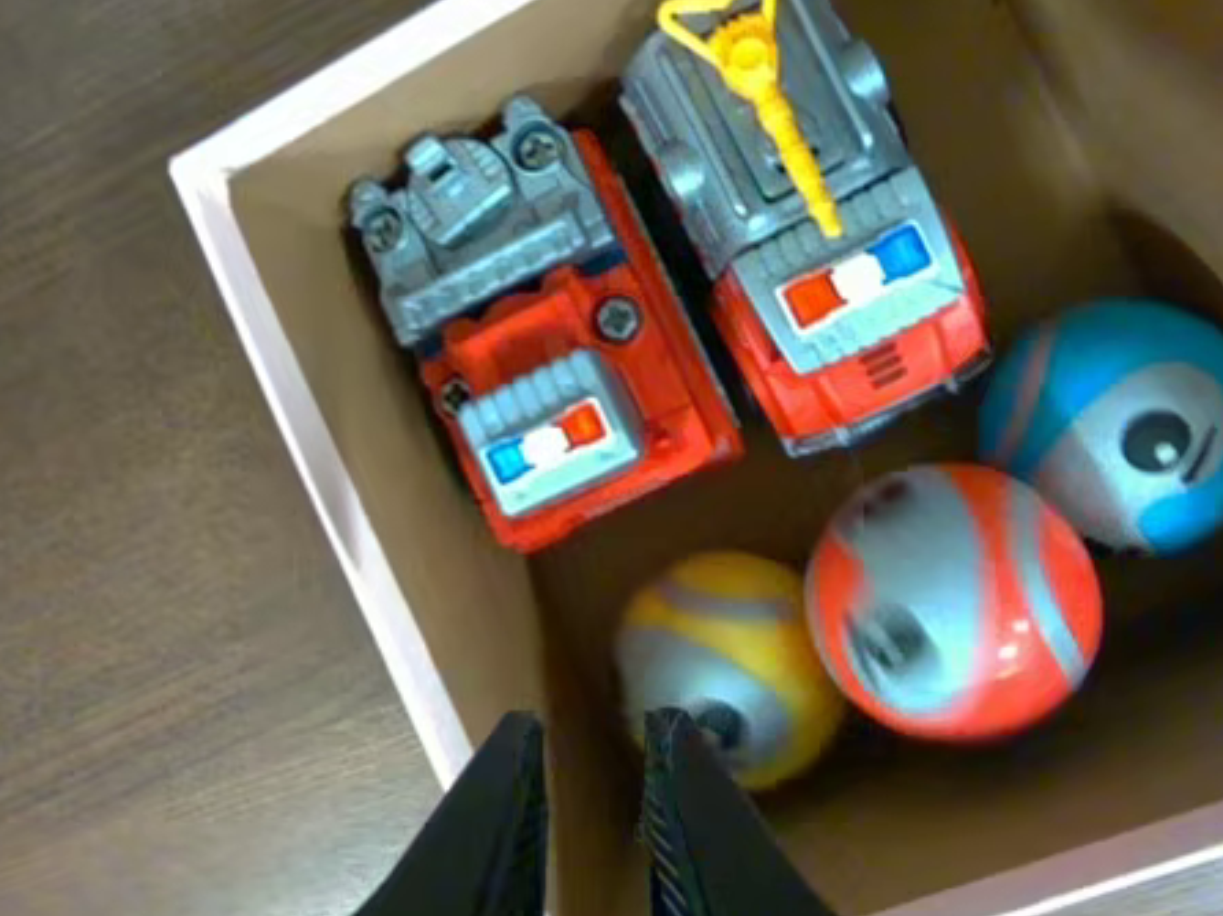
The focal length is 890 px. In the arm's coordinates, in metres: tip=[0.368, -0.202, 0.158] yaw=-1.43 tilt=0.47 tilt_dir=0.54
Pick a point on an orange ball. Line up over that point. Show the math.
Orange ball: at (950, 604)
Spot straight below the gripper: (699, 570)
Offset right in the picture ~ 0.053 m
Offset up in the picture ~ -0.001 m
Picture right, in the arm's axes = (cos(yaw), sin(yaw)) = (cos(-1.43), sin(-1.43)) = (0.140, -0.990)
Picture up, in the arm's axes = (-sin(yaw), cos(yaw)) = (0.990, 0.140)
Move = offset right * picture right + offset up * picture up = 0.053 * (0.140, -0.990) + (-0.001) * (0.990, 0.140) = (0.006, -0.053) m
Target = tip + move = (0.368, -0.202) + (0.006, -0.053) = (0.374, -0.255) m
Length of the move = sqrt(0.006**2 + (-0.053)**2) = 0.053 m
Lined up before the move (within 0.02 m)? 0.053 >= 0.02, so no
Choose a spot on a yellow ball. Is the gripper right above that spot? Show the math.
Yellow ball: at (722, 665)
Spot straight below the gripper: (699, 570)
Offset right in the picture ~ 0.006 m
Offset up in the picture ~ -0.020 m
Picture right, in the arm's axes = (cos(yaw), sin(yaw)) = (cos(-1.43), sin(-1.43)) = (0.140, -0.990)
Picture up, in the arm's axes = (-sin(yaw), cos(yaw)) = (0.990, 0.140)
Move = offset right * picture right + offset up * picture up = 0.006 * (0.140, -0.990) + (-0.020) * (0.990, 0.140) = (-0.019, -0.009) m
Target = tip + move = (0.368, -0.202) + (-0.019, -0.009) = (0.349, -0.211) m
Length of the move = sqrt((-0.019)**2 + (-0.009)**2) = 0.021 m
Lined up (within 0.02 m)? 0.021 >= 0.02, so no
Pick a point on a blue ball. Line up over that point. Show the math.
Blue ball: at (1139, 426)
Spot straight below the gripper: (699, 570)
Offset right in the picture ~ 0.095 m
Offset up in the picture ~ 0.035 m
Picture right, in the arm's axes = (cos(yaw), sin(yaw)) = (cos(-1.43), sin(-1.43)) = (0.140, -0.990)
Picture up, in the arm's axes = (-sin(yaw), cos(yaw)) = (0.990, 0.140)
Move = offset right * picture right + offset up * picture up = 0.095 * (0.140, -0.990) + 0.035 * (0.990, 0.140) = (0.048, -0.089) m
Target = tip + move = (0.368, -0.202) + (0.048, -0.089) = (0.416, -0.291) m
Length of the move = sqrt(0.048**2 + (-0.089)**2) = 0.101 m
Lined up before the move (within 0.02 m)? 0.101 >= 0.02, so no
